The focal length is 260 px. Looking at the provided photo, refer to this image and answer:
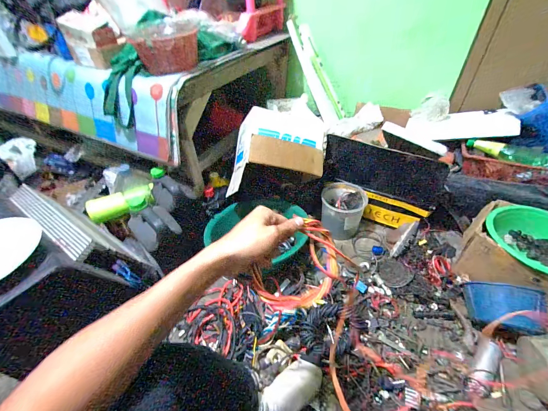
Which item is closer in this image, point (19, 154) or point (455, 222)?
point (455, 222)

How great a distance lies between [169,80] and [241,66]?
321mm

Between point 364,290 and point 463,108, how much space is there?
83.0 centimetres

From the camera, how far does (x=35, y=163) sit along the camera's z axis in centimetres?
121.5

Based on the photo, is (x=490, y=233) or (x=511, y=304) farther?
(x=490, y=233)

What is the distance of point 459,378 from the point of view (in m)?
0.659

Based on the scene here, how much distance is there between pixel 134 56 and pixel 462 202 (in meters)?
1.199

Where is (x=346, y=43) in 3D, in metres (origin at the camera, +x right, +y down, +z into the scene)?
(0.318, -0.708, 1.144)

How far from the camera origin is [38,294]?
530 millimetres

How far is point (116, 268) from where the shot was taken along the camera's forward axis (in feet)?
2.233

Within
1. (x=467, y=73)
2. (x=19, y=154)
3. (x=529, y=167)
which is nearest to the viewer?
(x=529, y=167)

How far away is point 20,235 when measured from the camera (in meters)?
0.699

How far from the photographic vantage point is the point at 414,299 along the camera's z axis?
2.695 ft

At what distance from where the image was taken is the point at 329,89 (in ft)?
3.759

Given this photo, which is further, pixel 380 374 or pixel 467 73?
pixel 467 73

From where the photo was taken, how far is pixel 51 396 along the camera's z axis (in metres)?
0.224

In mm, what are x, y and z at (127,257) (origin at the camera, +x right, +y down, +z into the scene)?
(-396, 142, 707)

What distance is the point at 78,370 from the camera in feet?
0.776

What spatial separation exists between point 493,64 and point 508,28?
0.361ft

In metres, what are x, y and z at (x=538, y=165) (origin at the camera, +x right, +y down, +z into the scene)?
(0.871, -0.131, 0.864)

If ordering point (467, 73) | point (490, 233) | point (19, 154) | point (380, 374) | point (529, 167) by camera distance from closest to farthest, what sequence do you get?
point (380, 374), point (490, 233), point (529, 167), point (467, 73), point (19, 154)

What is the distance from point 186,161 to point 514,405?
1096 mm

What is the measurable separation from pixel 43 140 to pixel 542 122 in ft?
6.509
